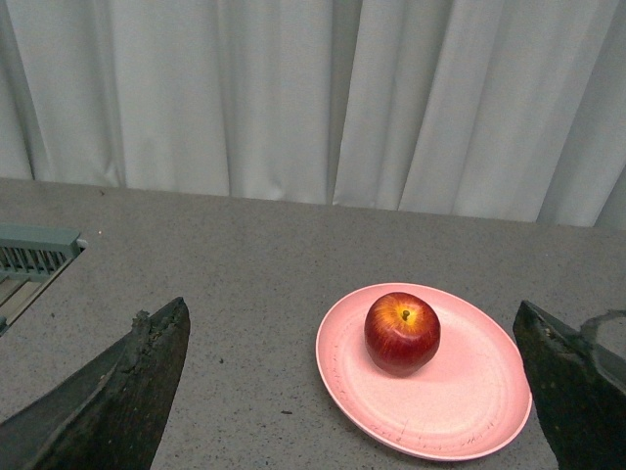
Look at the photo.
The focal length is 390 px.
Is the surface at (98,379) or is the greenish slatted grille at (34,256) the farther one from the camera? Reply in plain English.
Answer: Comparing the greenish slatted grille at (34,256) and the surface at (98,379), the more distant object is the greenish slatted grille at (34,256).
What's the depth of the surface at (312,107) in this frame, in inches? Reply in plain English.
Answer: Measured from the camera, the surface at (312,107) is 26.0 inches away.
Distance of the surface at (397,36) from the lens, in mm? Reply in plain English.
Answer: In camera coordinates, the surface at (397,36) has a depth of 590 millimeters.
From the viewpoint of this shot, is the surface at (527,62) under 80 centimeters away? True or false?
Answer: true
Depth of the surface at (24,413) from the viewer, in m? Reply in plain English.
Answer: The estimated depth of the surface at (24,413) from the camera is 0.062 meters.
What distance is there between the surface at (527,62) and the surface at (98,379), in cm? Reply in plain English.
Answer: The actual distance between the surface at (527,62) and the surface at (98,379) is close to 70.7 centimeters.
